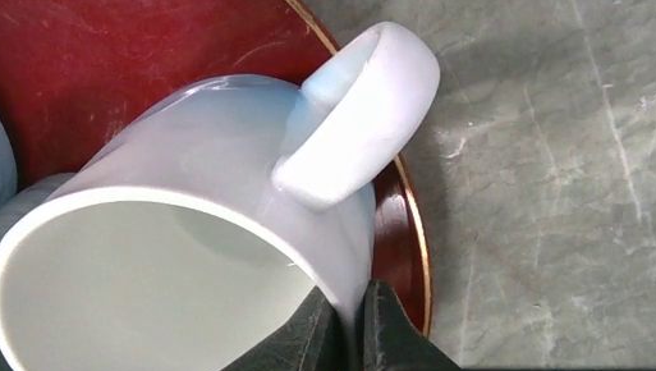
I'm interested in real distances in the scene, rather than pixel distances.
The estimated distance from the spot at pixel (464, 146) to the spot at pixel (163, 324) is 0.119 m.
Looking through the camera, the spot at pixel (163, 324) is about 0.184 m away.
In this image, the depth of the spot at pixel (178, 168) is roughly 0.123 m.
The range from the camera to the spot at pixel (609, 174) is 0.185 m.
